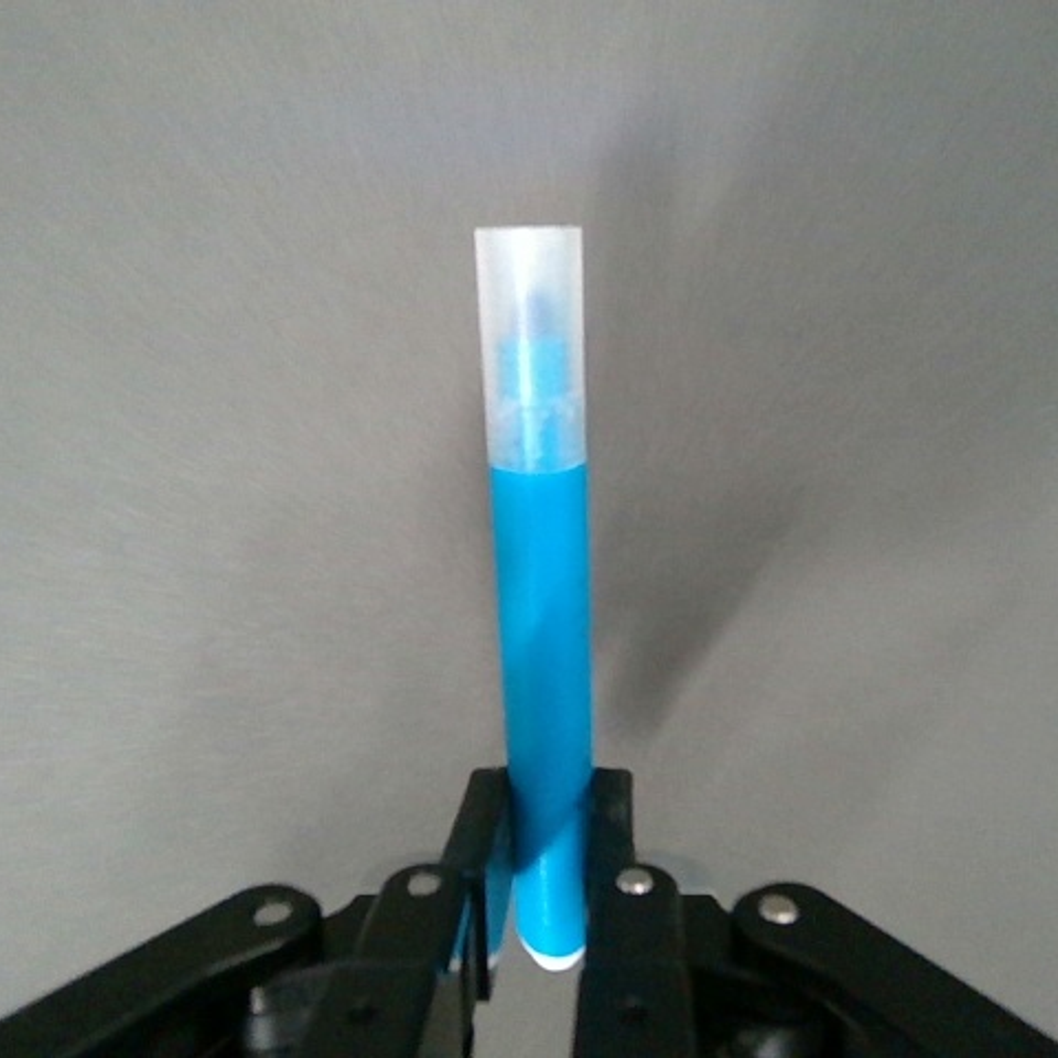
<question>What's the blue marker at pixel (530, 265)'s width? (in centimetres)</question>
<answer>~1.4 centimeters</answer>
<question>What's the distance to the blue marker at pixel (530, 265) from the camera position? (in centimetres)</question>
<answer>~11.7 centimeters</answer>
